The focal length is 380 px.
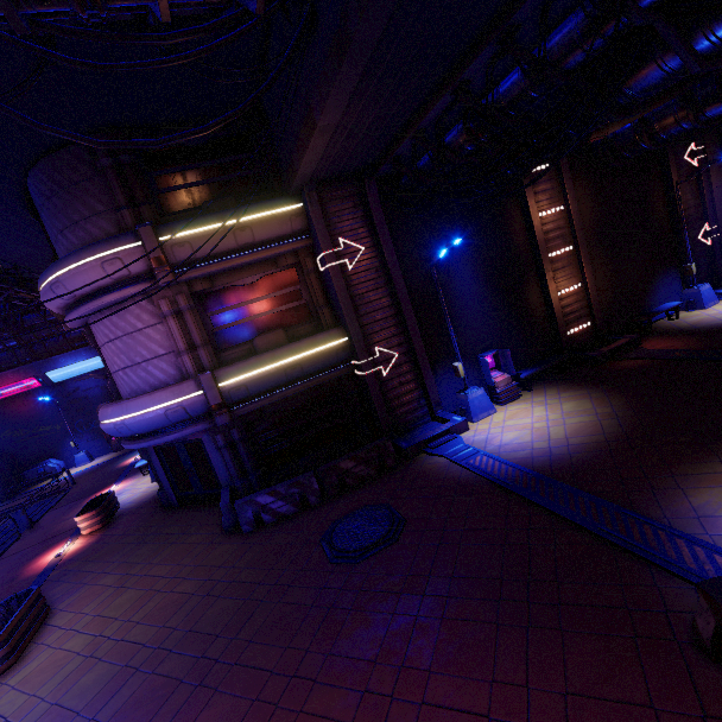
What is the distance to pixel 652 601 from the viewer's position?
5377 mm

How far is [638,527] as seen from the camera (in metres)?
6.61

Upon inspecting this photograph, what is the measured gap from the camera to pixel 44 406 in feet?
99.1

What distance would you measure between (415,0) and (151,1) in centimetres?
404

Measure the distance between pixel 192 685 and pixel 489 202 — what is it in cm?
1302

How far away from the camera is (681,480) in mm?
7499

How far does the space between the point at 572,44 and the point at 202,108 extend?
1065 centimetres

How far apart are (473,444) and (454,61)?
974 cm

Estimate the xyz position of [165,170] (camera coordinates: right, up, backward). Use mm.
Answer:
(-6309, 6140, -12328)

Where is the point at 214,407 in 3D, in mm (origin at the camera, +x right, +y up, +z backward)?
(-4622, -1488, -11916)

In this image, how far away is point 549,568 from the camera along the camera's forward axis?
255 inches

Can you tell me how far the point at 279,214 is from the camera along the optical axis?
12.4 m

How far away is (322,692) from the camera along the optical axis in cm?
561

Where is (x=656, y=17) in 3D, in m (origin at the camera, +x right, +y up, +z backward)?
(4.74, 5.52, -6.23)

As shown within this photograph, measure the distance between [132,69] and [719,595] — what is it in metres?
10.9

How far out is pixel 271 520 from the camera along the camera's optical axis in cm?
1115

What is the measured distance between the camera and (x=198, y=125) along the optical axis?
494 inches

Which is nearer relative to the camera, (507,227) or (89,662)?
(89,662)

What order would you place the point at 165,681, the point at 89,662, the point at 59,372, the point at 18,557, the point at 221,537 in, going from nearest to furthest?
the point at 165,681, the point at 89,662, the point at 221,537, the point at 18,557, the point at 59,372

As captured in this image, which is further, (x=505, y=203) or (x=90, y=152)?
(x=505, y=203)

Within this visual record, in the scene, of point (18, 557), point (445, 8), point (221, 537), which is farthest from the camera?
point (18, 557)

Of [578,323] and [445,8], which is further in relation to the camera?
[578,323]

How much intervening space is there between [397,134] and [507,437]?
30.6 ft
